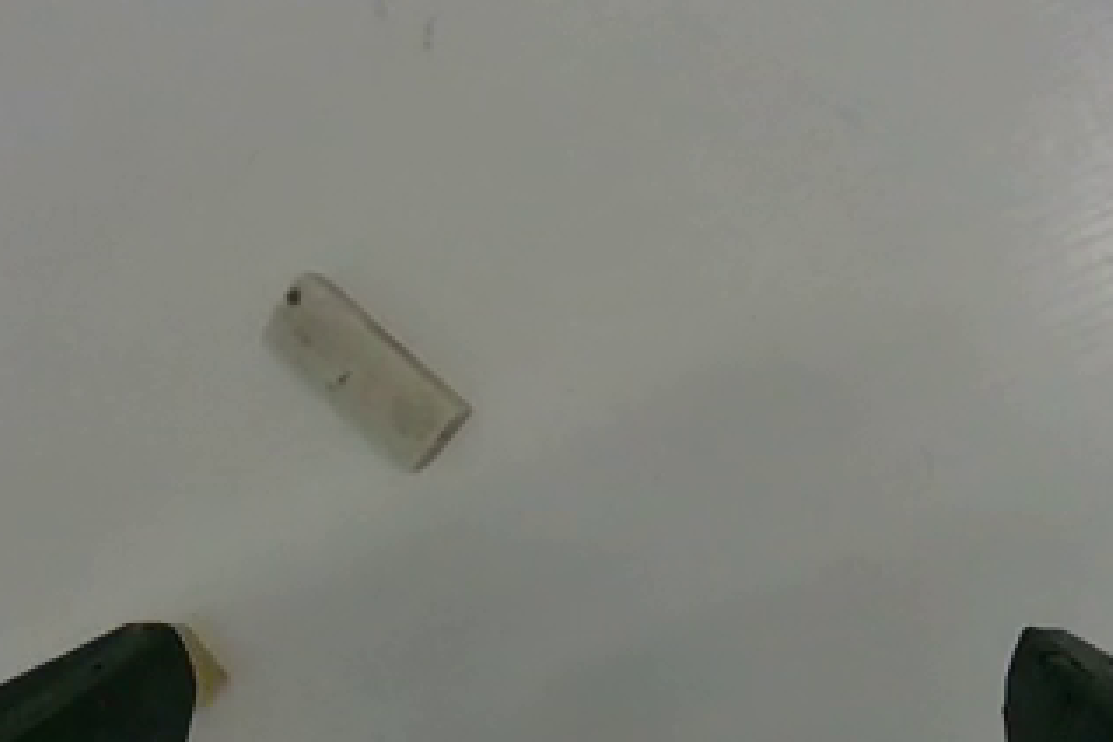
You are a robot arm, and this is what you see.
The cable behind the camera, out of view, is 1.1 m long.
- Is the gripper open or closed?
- The gripper is open.
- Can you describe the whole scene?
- A smooth, pale grey surface fills the view, with a small off-white block-like object lying on it left of centre. Two dark gripper fingers poke in at the bottom left and bottom right corners, and a bit of something yellowish shows beside the left one. There is a soft glare near the right edge and a few faint marks on the surface.
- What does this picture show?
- A small, pale, roughly rectangular object with dark marks lies on a smooth light grey surface, with dark gripper fingers at the lower corners.
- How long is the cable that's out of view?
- 1.1 m
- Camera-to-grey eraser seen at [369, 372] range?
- It's 13.3 inches away.
